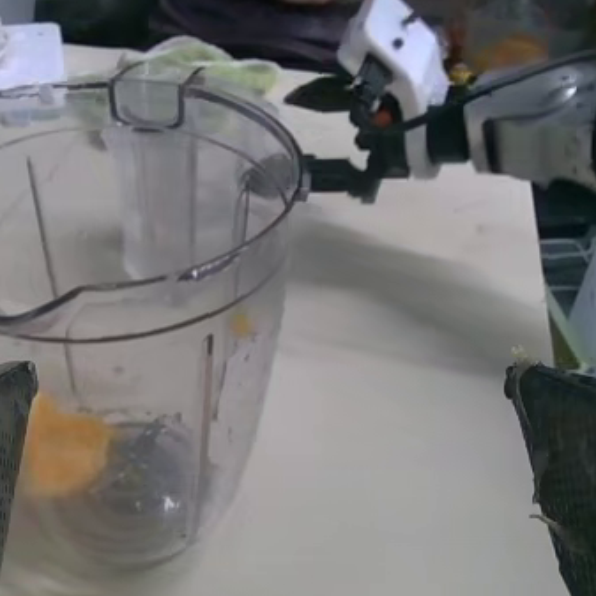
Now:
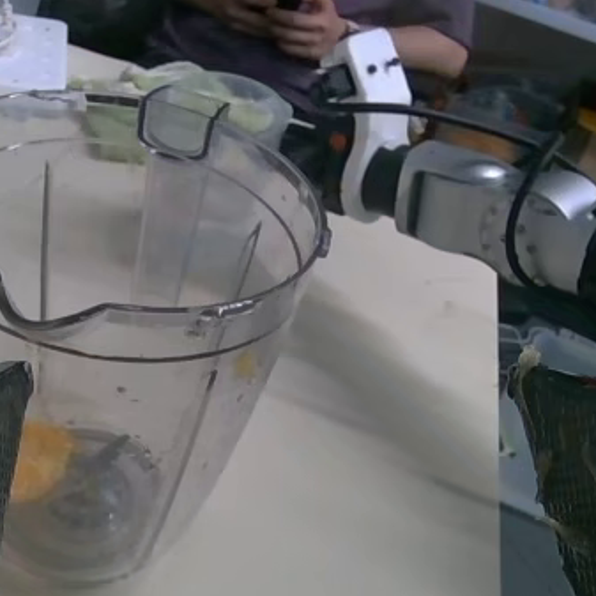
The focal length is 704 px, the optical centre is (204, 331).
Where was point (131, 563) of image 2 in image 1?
[189, 540]
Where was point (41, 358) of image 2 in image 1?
[33, 352]
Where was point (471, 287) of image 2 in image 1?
[502, 207]
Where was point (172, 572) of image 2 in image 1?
[231, 543]
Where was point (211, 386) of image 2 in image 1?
[211, 351]
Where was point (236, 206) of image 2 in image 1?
[226, 167]
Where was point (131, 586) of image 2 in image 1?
[192, 562]
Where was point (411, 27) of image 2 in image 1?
out of view
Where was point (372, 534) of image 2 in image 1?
[432, 476]
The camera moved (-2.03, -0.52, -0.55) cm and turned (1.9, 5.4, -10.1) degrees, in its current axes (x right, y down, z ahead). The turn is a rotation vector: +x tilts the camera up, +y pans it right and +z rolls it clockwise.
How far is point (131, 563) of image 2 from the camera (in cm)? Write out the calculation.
In image 1: (189, 540)
Lens distortion: small
With the camera's turn undone = (189, 540) rotated by (-1.9, -5.4, 10.1) degrees = (83, 556)
Disparity in x = 83 - 131 = -48 px
Pixels from centre = 83 - 204 = -121 px
Depth = (focal length * move right - pixels from centre * move ahead) / disparity = (704 * (-2.03) - (-121) * (-0.55)) / (-48) = (-1429.12 - 66.55) / (-48) = -1495.67 / (-48) = 31.2 cm
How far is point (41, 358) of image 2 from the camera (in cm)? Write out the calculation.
In image 1: (33, 352)
Lens distortion: small
With the camera's turn undone = (33, 352) rotated by (-1.9, -5.4, 10.1) degrees = (-42, 339)
Disparity in x = -42 - 41 = -83 px
Pixels from centre = -42 - 204 = -246 px
Depth = (focal length * move right - pixels from centre * move ahead) / disparity = (704 * (-2.03) - (-246) * (-0.55)) / (-83) = (-1429.12 - 135.3) / (-83) = -1564.42 / (-83) = 18.8 cm
